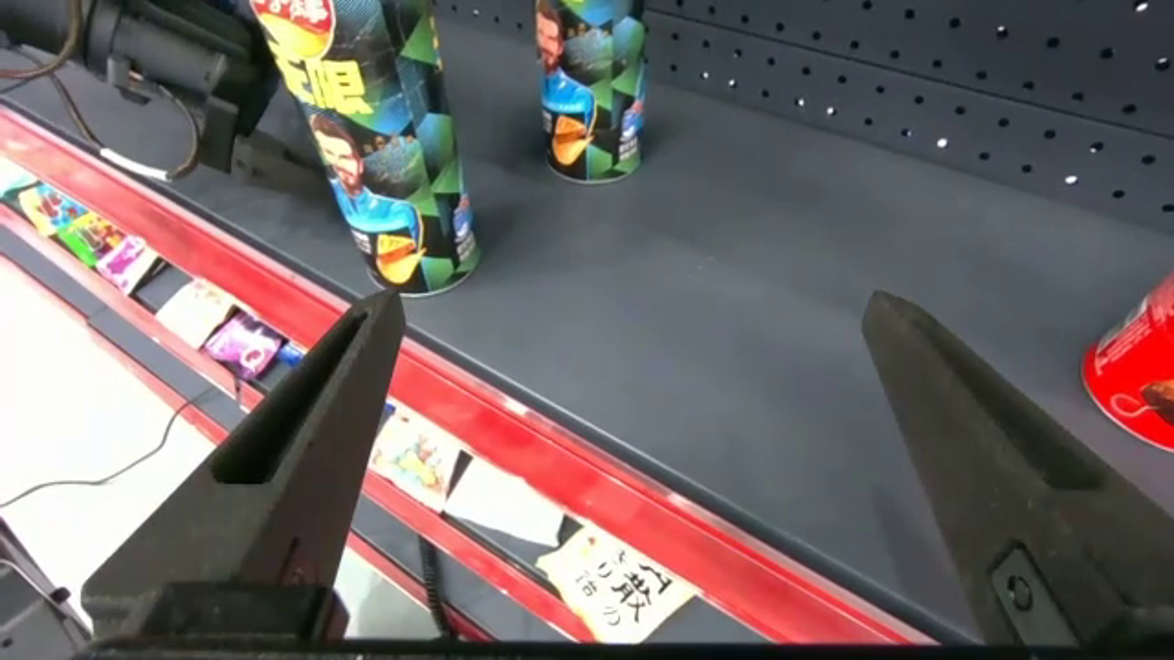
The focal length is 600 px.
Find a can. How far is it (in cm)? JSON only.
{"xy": [356, 52], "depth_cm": 22.7}
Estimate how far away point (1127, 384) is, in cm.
26.4
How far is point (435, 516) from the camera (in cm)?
68.6
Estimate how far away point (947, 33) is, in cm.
35.2
